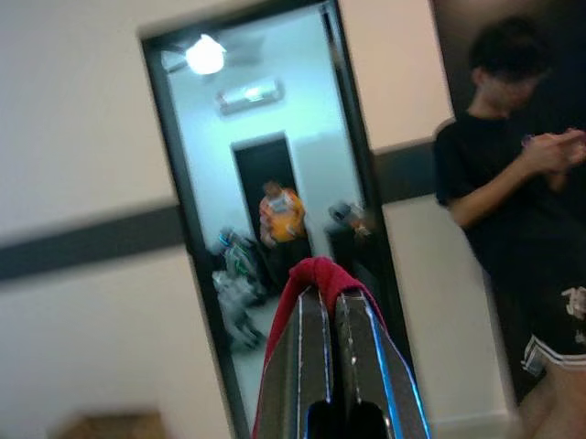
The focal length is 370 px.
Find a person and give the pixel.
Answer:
[513,202]

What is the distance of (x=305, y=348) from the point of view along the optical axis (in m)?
0.07

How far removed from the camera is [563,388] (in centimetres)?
98.6

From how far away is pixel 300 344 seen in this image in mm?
75

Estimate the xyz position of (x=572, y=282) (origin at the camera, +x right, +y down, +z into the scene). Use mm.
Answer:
(725, 168, 973)

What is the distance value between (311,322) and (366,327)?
12 mm

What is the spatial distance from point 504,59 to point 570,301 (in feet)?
2.13

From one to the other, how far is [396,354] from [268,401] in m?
0.03

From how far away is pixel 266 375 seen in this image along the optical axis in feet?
0.25

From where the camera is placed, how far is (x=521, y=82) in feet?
3.10

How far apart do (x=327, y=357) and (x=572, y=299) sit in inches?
45.62

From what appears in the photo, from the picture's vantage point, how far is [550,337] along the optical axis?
1.00 meters

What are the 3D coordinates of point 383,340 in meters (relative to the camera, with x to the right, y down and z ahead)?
(0.018, 0.026, 0.078)

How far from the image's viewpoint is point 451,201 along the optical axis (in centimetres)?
106.3

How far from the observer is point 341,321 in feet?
0.27
